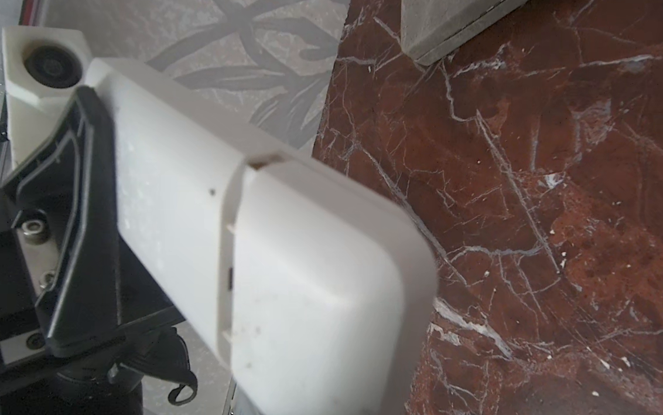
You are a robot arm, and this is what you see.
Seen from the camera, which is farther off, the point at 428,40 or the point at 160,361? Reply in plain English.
Between the point at 428,40 and the point at 160,361, the more distant from the lens is the point at 428,40.

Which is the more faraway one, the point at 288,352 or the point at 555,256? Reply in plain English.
Looking at the point at 288,352 and the point at 555,256, the one further back is the point at 555,256.

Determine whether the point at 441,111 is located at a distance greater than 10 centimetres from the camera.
yes

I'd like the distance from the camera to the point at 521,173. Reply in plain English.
The point at 521,173 sits 27.6 centimetres from the camera.

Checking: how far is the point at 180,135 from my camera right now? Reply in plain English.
The distance from the camera to the point at 180,135 is 9.3 centimetres.

